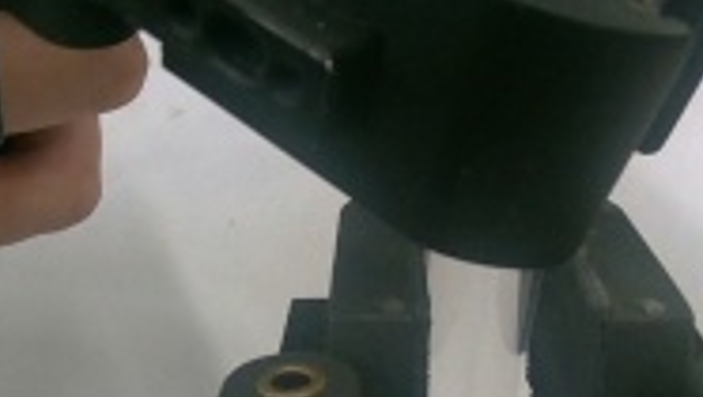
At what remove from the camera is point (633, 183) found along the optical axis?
0.259m

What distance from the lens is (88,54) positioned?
0.135m

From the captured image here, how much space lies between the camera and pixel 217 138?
1.002 ft

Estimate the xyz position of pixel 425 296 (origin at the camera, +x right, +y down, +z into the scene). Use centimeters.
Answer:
(0.7, 1.0, 8.1)

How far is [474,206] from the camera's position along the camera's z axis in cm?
6.3

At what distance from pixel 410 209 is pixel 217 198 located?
221 millimetres

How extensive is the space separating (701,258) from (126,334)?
170mm

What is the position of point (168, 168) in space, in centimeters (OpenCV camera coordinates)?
(-6.4, -1.0, 29.8)

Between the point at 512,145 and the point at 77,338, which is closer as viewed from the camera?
the point at 512,145

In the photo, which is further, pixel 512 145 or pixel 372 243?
pixel 372 243

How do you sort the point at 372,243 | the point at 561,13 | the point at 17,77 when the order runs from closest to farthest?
the point at 561,13
the point at 372,243
the point at 17,77

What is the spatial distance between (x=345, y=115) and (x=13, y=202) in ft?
0.329

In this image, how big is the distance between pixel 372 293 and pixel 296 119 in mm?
22

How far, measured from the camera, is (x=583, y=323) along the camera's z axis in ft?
0.256

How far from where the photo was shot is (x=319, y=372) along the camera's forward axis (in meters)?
0.074

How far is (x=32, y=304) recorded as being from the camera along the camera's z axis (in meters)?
0.258

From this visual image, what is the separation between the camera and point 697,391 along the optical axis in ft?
0.227

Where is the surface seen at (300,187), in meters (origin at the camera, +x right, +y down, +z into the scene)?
(-0.016, -0.003, 0.280)

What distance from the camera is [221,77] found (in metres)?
0.070

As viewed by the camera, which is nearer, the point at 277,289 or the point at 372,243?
the point at 372,243

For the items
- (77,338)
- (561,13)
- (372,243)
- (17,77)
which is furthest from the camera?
(77,338)

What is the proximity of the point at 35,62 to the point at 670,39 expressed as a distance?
103mm
